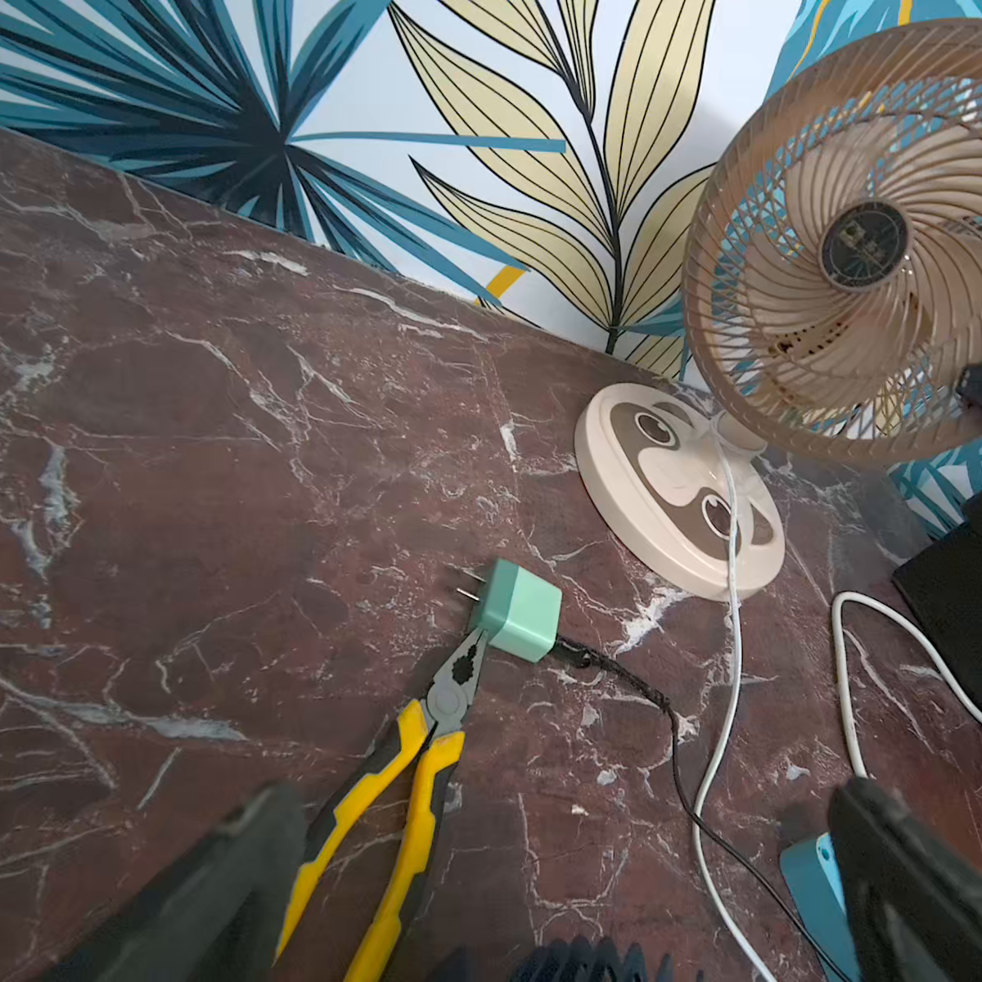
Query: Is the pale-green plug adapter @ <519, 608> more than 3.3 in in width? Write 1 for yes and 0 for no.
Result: 0
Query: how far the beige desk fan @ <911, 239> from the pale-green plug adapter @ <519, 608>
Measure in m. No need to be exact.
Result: 0.33 m.
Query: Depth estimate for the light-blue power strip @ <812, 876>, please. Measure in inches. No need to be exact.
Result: 12 in.
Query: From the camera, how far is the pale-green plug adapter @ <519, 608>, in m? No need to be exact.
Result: 0.31 m.
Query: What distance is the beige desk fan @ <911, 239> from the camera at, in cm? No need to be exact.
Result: 35 cm.
